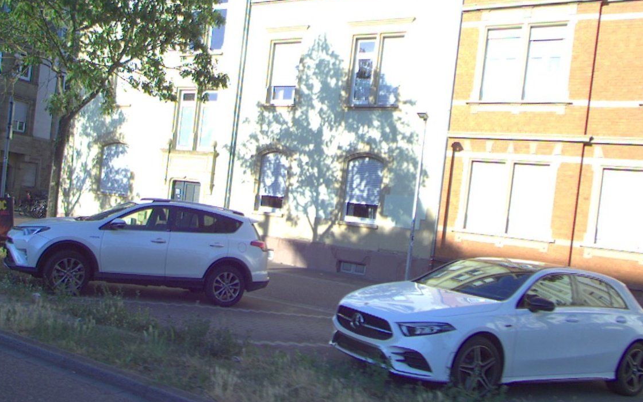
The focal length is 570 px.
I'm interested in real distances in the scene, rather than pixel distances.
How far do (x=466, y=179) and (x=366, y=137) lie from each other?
333 cm

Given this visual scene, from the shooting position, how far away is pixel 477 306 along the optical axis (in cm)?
608

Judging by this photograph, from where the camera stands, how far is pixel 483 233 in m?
16.1

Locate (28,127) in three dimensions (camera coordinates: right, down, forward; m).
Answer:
(-20.53, -4.97, 38.12)

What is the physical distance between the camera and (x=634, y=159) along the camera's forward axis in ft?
49.2

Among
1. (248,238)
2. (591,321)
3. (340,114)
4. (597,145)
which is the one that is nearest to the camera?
(591,321)

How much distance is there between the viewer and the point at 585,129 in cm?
1539

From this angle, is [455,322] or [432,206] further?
[432,206]

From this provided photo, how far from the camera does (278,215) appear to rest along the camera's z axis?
19.0 meters

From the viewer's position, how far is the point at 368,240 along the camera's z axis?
17725 millimetres

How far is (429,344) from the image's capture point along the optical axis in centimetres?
559

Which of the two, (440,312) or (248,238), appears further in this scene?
(248,238)

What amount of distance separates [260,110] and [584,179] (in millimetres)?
10197

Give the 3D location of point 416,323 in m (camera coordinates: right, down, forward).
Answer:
(0.93, 1.17, 5.70)

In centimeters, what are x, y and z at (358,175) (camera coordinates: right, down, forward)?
(113, -76, 1826)

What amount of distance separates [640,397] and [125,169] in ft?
64.7

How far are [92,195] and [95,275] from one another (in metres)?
15.6

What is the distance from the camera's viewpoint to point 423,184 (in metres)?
17.1

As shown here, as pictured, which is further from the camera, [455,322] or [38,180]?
[38,180]

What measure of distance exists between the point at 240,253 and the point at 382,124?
30.2ft

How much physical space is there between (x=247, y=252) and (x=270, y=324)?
165cm

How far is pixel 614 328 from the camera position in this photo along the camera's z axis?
6.99 meters

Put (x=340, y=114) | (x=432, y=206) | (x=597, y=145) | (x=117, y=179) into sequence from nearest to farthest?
1. (x=597, y=145)
2. (x=432, y=206)
3. (x=340, y=114)
4. (x=117, y=179)
